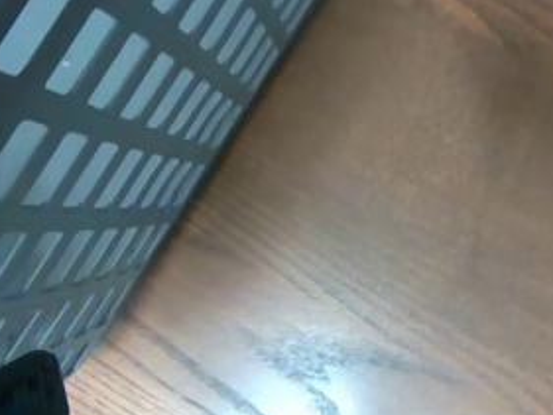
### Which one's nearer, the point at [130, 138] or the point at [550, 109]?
The point at [130, 138], by the look of it.

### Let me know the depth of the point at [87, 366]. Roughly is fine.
It's roughly 16 in from the lens.

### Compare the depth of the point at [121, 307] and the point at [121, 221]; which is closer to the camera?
It's the point at [121, 221].

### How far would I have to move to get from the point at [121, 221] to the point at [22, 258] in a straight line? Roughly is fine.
I get 3 in.

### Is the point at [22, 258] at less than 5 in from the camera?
Nope

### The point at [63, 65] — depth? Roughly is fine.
The depth is 8 in.

